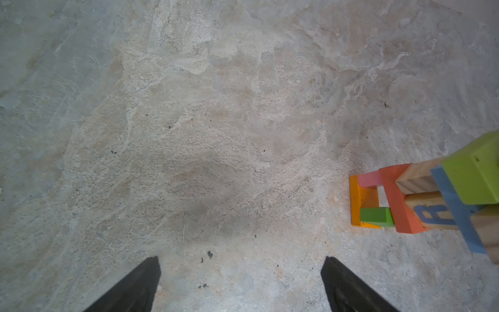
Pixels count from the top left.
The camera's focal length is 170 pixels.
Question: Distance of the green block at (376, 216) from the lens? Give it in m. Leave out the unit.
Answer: 0.183

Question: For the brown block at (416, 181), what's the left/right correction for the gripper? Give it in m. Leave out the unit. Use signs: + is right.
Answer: +0.151

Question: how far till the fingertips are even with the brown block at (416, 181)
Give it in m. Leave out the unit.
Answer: 0.065

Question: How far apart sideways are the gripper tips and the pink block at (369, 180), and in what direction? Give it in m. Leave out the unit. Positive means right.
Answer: +0.148

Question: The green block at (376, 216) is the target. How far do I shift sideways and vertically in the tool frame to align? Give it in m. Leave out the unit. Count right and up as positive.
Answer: (+0.145, -0.039)

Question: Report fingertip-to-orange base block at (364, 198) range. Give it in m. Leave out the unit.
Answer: 0.188

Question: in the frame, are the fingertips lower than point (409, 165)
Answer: yes

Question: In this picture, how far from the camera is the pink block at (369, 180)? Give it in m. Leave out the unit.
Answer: 0.198

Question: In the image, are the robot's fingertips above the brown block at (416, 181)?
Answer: no

